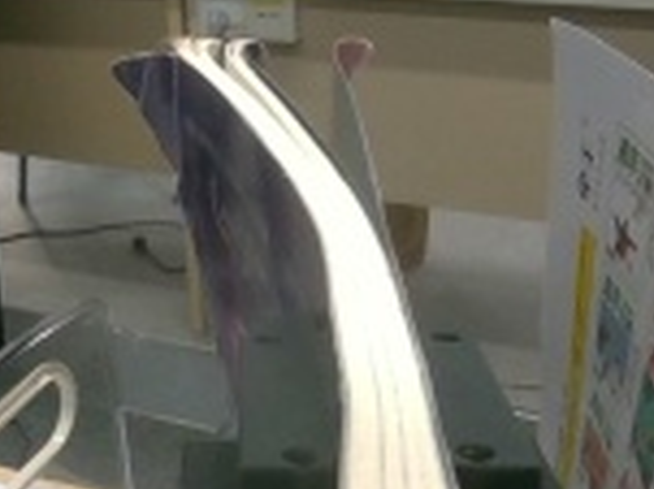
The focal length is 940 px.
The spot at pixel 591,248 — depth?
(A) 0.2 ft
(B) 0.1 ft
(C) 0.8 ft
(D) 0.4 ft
C
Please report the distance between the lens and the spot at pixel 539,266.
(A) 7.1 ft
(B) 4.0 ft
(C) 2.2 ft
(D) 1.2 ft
A
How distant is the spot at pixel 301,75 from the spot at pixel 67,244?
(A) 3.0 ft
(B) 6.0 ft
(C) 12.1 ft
A
